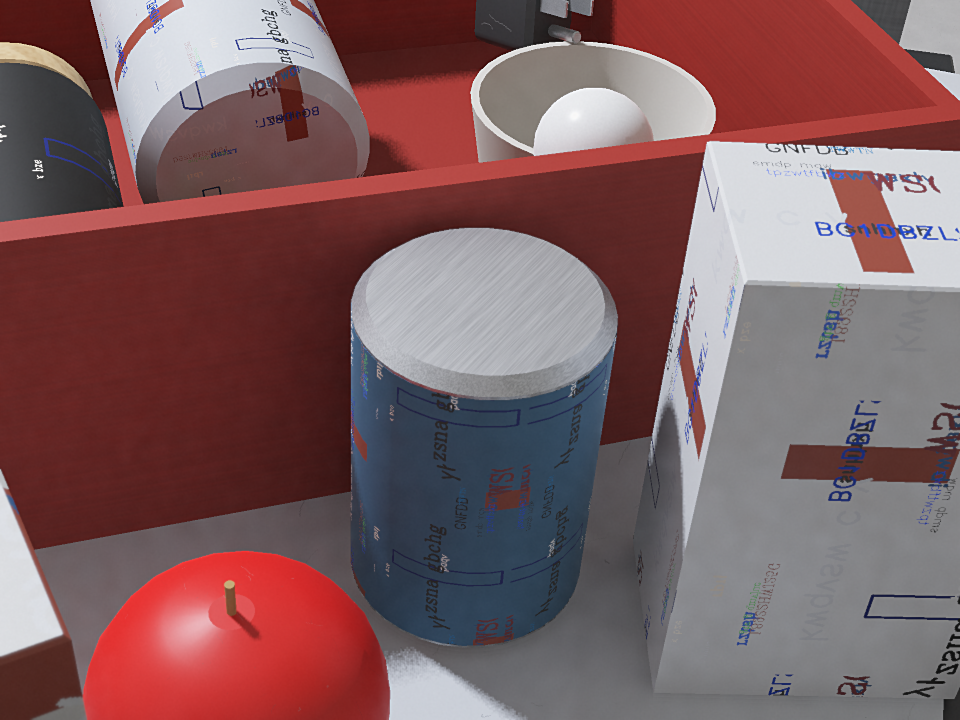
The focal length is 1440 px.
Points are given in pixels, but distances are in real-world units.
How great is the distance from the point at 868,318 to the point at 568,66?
25.4 centimetres

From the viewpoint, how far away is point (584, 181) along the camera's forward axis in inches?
17.15

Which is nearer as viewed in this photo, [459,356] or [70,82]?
[459,356]

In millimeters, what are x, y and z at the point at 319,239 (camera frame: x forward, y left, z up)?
(419, 47, 35)

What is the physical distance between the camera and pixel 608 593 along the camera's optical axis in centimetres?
46.2

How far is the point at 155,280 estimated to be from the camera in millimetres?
410

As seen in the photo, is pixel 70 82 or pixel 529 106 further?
pixel 529 106

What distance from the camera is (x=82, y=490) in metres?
0.452

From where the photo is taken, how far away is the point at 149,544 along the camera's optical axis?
1.531ft

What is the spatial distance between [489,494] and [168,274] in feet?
0.364

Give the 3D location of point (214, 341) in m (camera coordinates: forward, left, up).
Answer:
(0.431, 0.079, 0.006)

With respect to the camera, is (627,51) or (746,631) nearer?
(746,631)

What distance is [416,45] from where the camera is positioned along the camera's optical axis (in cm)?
72.4

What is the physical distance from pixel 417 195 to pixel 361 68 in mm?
304

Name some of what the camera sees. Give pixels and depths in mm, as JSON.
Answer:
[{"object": "box", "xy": [810, 431], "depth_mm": 364}]

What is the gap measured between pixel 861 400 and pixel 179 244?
190mm

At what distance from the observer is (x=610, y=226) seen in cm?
45.0

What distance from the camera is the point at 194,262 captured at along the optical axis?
0.410 m
